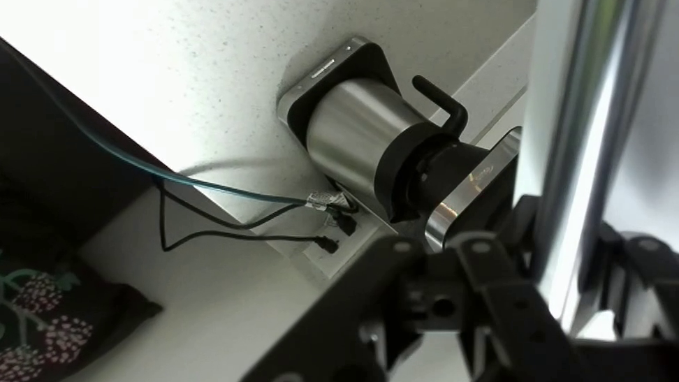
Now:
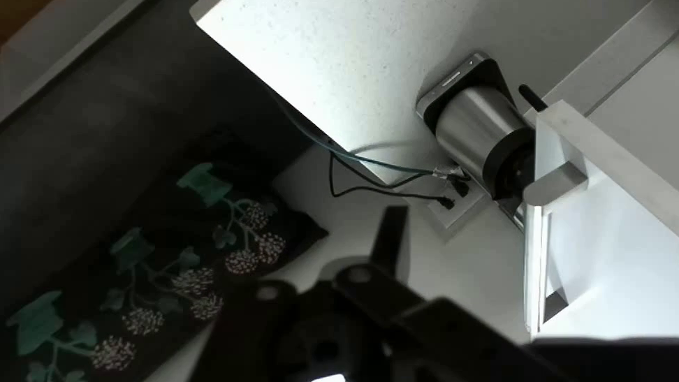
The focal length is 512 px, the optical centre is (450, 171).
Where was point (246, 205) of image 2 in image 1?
[26, 278]
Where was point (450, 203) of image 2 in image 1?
[332, 245]
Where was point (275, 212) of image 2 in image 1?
[76, 285]
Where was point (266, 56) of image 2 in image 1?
[11, 0]
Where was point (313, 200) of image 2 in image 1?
[138, 263]
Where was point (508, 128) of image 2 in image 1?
[404, 124]
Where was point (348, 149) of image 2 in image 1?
[177, 169]
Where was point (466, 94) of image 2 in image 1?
[344, 88]
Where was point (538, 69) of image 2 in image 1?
[430, 71]
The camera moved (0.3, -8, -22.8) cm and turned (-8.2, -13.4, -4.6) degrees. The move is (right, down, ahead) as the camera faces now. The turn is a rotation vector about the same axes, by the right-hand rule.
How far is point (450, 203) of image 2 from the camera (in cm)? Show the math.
Same point in image 1: (332, 245)
Lens distortion: small
Without the rotation = (332, 245) rotated by (8.2, 13.4, 4.6) degrees = (452, 165)
Parallax in y = 165 - 203 = -38 px
Pixels from centre = 165 - 171 = -6 px
Depth = (focal length * move down - pixels from centre * move ahead) / parallax = (512 * (-8) - (-6) * (-22.8)) / (-38) = (-4096 - 136.8) / (-38) = -4232.8 / (-38) = 111.4 cm
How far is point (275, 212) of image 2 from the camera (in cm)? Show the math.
Same point in image 1: (76, 285)
Lens distortion: small
Without the rotation = (76, 285) rotated by (8.2, 13.4, 4.6) degrees = (236, 179)
Parallax in x = 236 - 275 = -39 px
Pixels from centre = 236 - 450 = -214 px
Depth = (focal length * move right - pixels from centre * move ahead) / parallax = (512 * 0.3 - (-214) * (-22.8)) / (-39) = (153.6 - 4879.2) / (-39) = -4725.6 / (-39) = 121.2 cm
